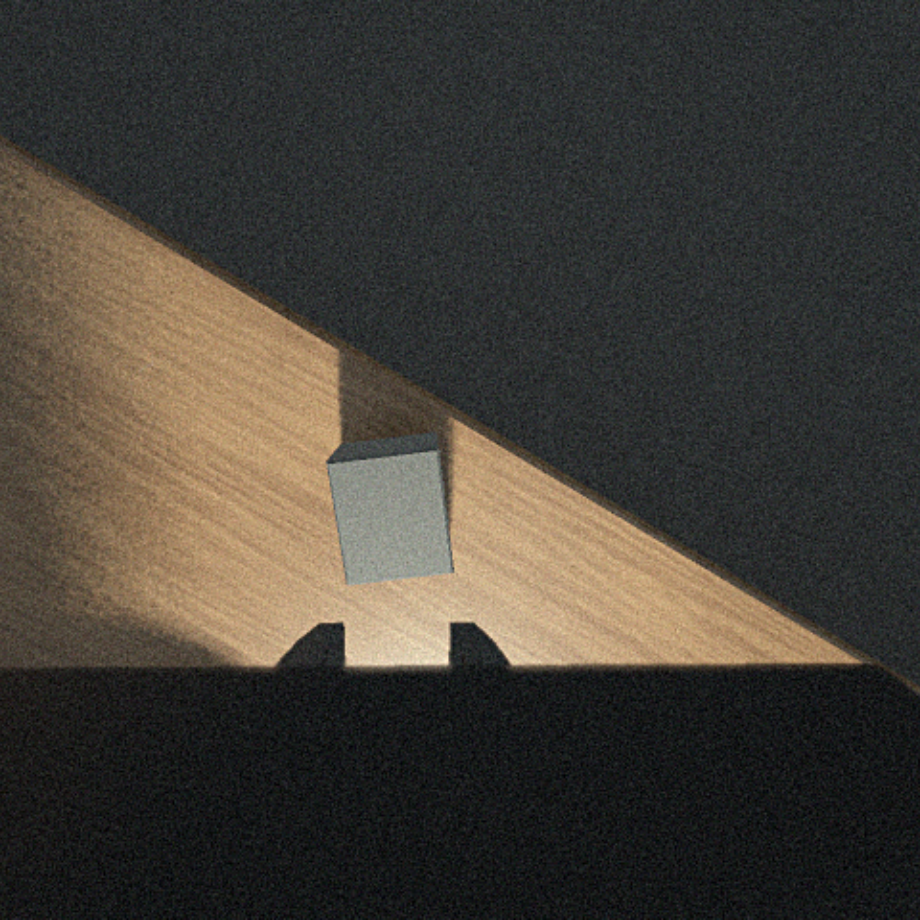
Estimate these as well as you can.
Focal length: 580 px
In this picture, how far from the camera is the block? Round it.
8in.
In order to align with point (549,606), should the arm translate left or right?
Right.
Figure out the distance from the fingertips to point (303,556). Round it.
6in.
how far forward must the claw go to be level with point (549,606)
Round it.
5in.
